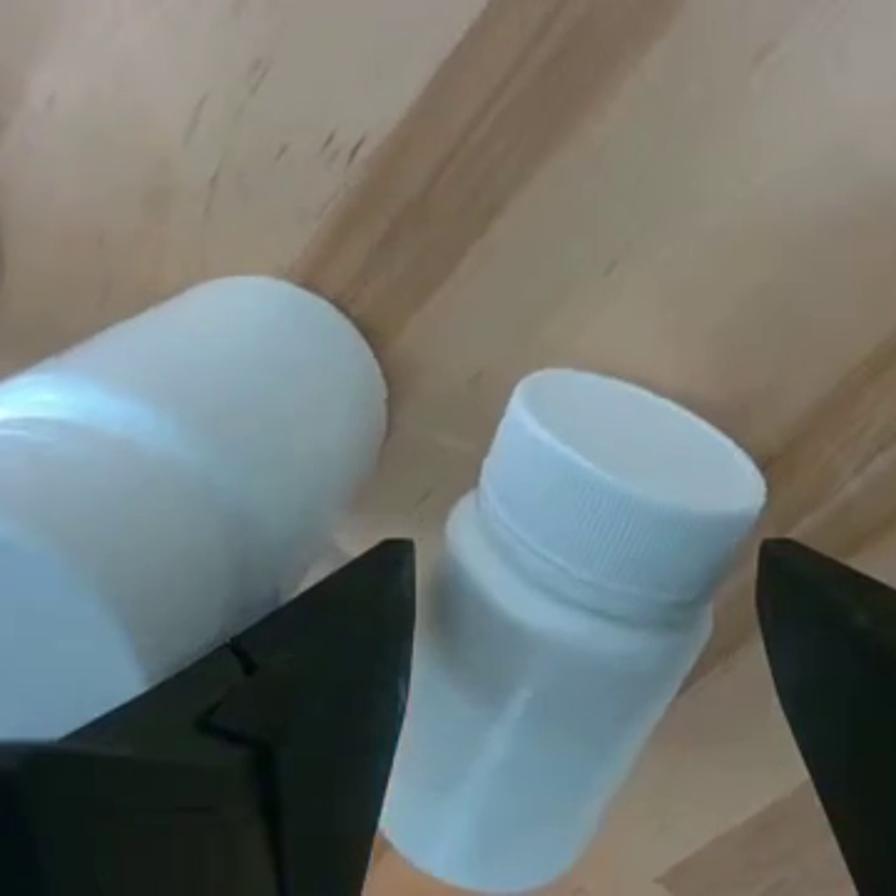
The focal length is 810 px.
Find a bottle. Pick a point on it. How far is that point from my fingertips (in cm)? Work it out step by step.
Where the fingertips would meet: at (606, 585), depth ≈ 10.9 cm
Bottle: at (596, 531), depth ≈ 10.0 cm
Ahead = object depth - fingertip depth = 10.0 - 10.9 = -0.9 cm
Right of the fingertips ≈ -0.2 cm
Down from the fingertips ≈ -0.8 cm
Total distance = √(ahead² + right² + down²) = √((-0.9)² + (-0.2)² + (-0.8)²) = 1.2 cm
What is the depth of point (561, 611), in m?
0.104
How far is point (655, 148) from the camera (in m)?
0.112
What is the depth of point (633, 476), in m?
0.100
